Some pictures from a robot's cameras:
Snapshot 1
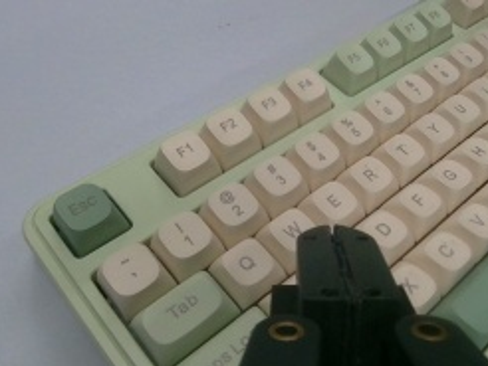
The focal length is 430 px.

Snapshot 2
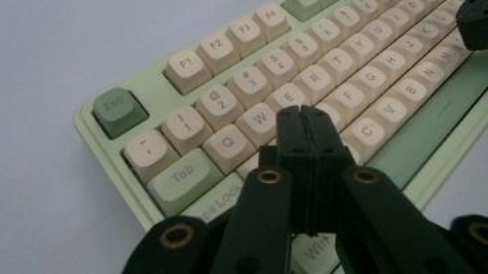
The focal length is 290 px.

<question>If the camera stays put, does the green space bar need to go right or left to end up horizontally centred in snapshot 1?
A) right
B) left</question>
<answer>B) left</answer>
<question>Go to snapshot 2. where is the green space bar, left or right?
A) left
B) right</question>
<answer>B) right</answer>
